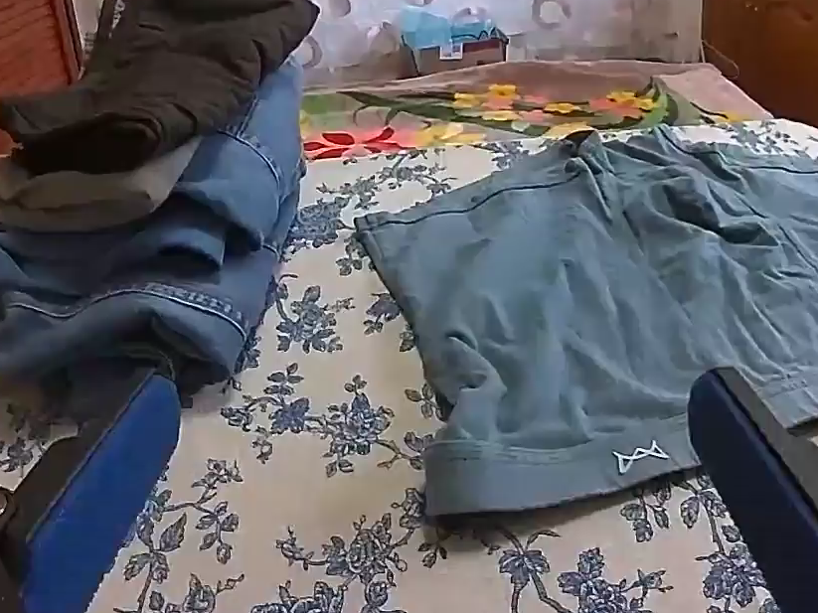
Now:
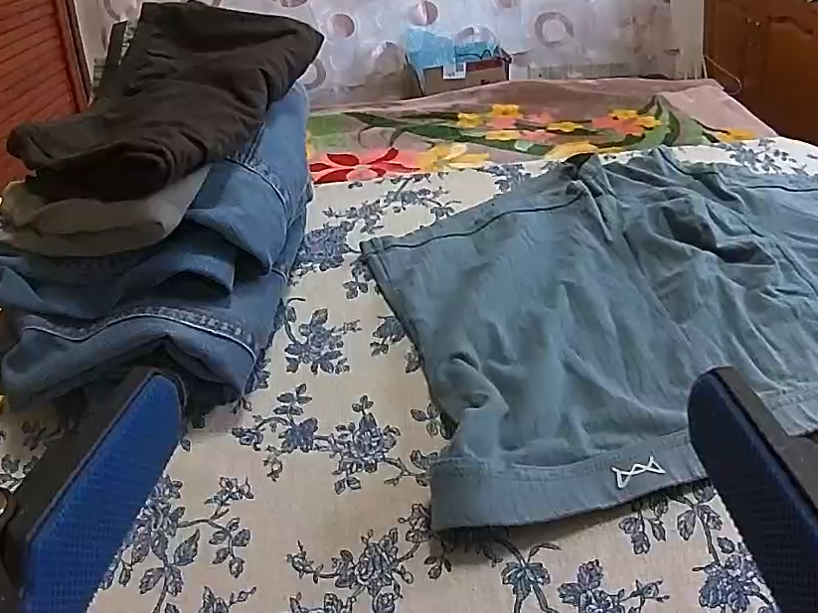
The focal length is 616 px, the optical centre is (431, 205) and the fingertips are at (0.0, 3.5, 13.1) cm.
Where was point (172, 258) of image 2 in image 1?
[160, 233]
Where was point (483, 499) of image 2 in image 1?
[480, 484]
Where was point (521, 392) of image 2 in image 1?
[519, 373]
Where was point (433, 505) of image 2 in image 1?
[428, 489]
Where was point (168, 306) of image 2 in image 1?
[156, 282]
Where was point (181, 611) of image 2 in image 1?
[166, 599]
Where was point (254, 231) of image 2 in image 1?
[245, 206]
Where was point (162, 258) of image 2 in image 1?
[150, 233]
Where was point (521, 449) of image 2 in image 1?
[519, 432]
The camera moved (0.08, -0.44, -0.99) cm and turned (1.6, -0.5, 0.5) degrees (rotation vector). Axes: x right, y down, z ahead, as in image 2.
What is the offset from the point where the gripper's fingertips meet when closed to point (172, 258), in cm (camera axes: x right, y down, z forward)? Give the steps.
In image 1: (160, 233)
Lens distortion: too large to triangulate
Estimated depth ~ 30.1 cm
Right of the camera ~ -13.6 cm
Down from the camera ~ 2.8 cm
Offset = (right, down, depth) - fingertips = (-13.6, 2.8, 30.1) - (0.0, 3.5, 13.1) = (-13.6, -0.7, 17.0) cm
Is that point where the fingertips would close? no
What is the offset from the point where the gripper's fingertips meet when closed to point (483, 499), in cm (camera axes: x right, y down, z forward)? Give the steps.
In image 1: (480, 484)
Lens distortion: too large to triangulate
Estimated depth ~ 22.8 cm
Right of the camera ~ 2.1 cm
Down from the camera ~ 11.9 cm
Offset = (right, down, depth) - fingertips = (2.1, 11.9, 22.8) - (0.0, 3.5, 13.1) = (2.1, 8.4, 9.7) cm
Is that point where the fingertips would close? no
